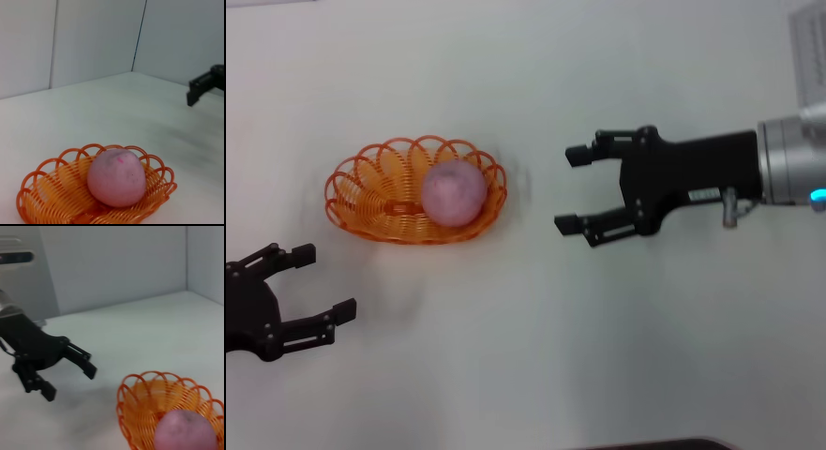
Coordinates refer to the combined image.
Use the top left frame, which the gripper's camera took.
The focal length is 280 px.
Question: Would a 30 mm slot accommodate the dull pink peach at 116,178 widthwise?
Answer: nope

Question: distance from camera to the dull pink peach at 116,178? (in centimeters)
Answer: 28.4

